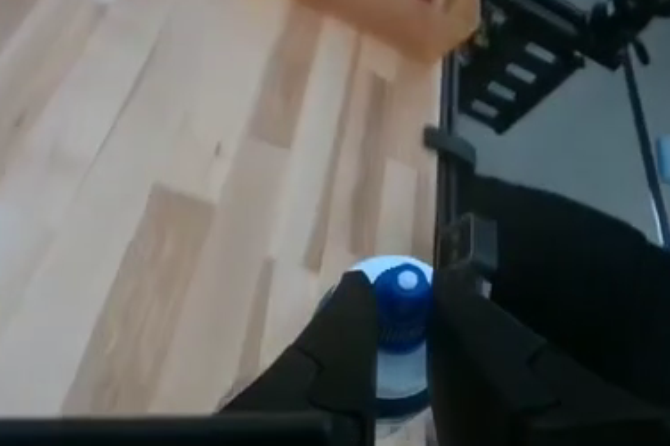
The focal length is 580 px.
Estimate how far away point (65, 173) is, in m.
0.387
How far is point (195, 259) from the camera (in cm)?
39.8
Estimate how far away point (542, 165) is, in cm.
218.5
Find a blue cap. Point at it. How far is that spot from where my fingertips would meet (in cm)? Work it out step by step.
Where the fingertips would meet: pixel (404, 297), depth ≈ 11.0 cm
Blue cap: pixel (401, 286), depth ≈ 10.3 cm
Forward = object depth - fingertip depth = 10.3 - 11.0 = -0.7 cm
Right of the fingertips ≈ -0.1 cm
Down from the fingertips ≈ -0.3 cm
Distance = √(forward² + right² + down²) = √((-0.7)² + (-0.1)² + (-0.3)²) = 0.8 cm
